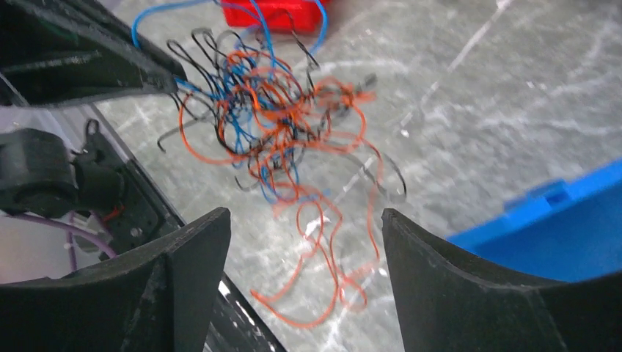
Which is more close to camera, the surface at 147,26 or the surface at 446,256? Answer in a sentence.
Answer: In the depth comparison of the surface at 147,26 and the surface at 446,256, the closer one is the surface at 446,256.
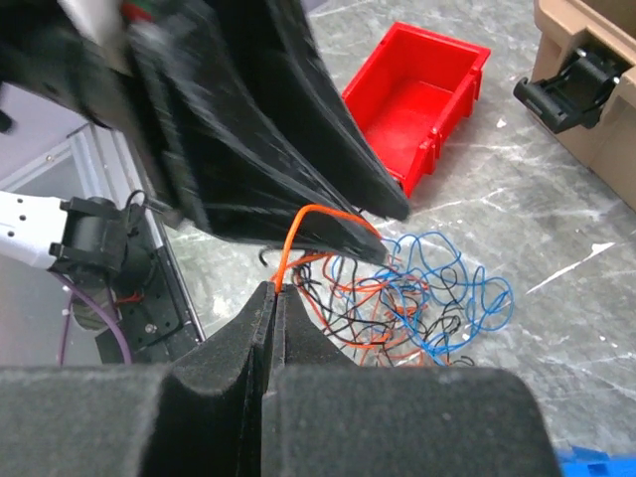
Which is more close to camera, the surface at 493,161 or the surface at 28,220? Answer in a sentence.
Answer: In the depth comparison of the surface at 493,161 and the surface at 28,220, the closer one is the surface at 28,220.
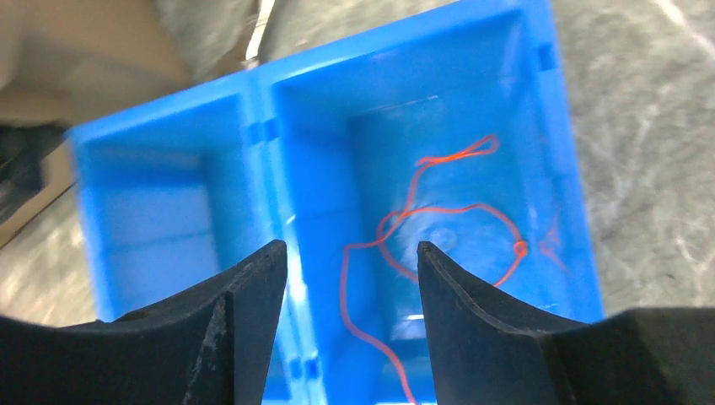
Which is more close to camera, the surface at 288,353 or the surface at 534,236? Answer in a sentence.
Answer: In the depth comparison of the surface at 288,353 and the surface at 534,236, the closer one is the surface at 288,353.
